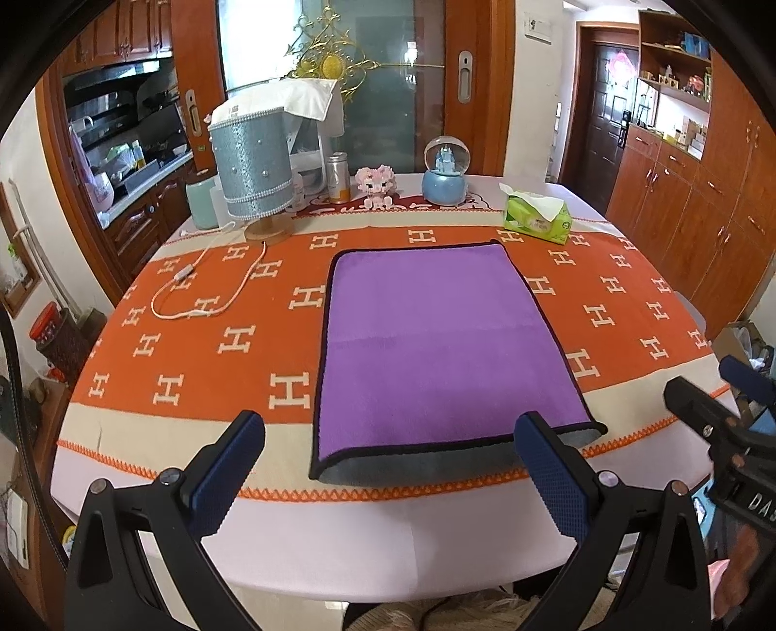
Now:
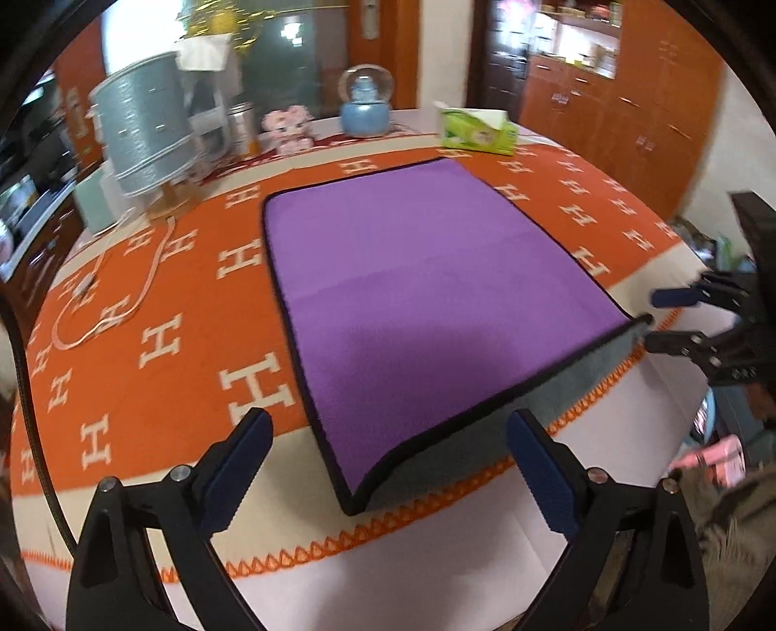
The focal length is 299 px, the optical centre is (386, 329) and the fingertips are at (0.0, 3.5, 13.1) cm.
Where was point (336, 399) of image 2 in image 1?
[333, 412]
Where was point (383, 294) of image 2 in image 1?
[391, 352]
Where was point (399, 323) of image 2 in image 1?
[391, 376]
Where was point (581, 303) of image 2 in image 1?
[546, 397]
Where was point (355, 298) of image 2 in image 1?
[371, 351]
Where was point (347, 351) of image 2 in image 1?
[352, 386]
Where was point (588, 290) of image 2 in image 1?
[561, 388]
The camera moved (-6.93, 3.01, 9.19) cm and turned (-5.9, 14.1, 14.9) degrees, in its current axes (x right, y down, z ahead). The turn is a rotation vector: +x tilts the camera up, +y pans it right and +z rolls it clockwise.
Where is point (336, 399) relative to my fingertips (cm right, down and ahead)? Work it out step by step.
Same point in image 1: (333, 412)
Lens distortion: small
With the camera's turn undone = (333, 412) rotated by (5.9, -14.1, -14.9) degrees = (276, 405)
Disparity in x = 276 - 336 = -60 px
Pixels from centre = 276 - 386 = -110 px
Depth = (focal length × move right - pixels from centre × move ahead) / disparity = (299 × (-6.93) - (-110) × 9.19) / (-60) = (-2072.07 - (-1010.9)) / (-60) = -1061.17 / (-60) = 17.7 cm
Right of the camera ≈ -3.0 cm
Down from the camera ≈ 4.3 cm
Offset = (right, down, depth) - fingertips = (-3.0, 4.3, 17.7) - (0.0, 3.5, 13.1) = (-3.0, 0.8, 4.6) cm
If I closed now, would that point be between the fingertips? no
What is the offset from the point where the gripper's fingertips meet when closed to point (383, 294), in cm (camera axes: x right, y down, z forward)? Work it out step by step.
Same point in image 1: (391, 352)
Lens distortion: small
With the camera's turn undone = (391, 352) rotated by (5.9, -14.1, -14.9) degrees = (319, 329)
Disparity in x = 319 - 383 = -64 px
Pixels from centre = 319 - 386 = -67 px
Depth = (focal length × move right - pixels from centre × move ahead) / disparity = (299 × (-6.93) - (-67) × 9.19) / (-64) = (-2072.07 - (-615.73)) / (-64) = -1456.34 / (-64) = 22.8 cm
Right of the camera = (x - centre x) × depth / focal length = (383 - 386) × 22.8 / 299 = -0.2 cm
Down from the camera = (y - centre y) × depth / focal length = (294 - 329) × 22.8 / 299 = -2.7 cm
Offset = (right, down, depth) - fingertips = (-0.2, -2.7, 22.8) - (0.0, 3.5, 13.1) = (-0.2, -6.2, 9.7) cm
If I closed now, would that point be between the fingertips? no
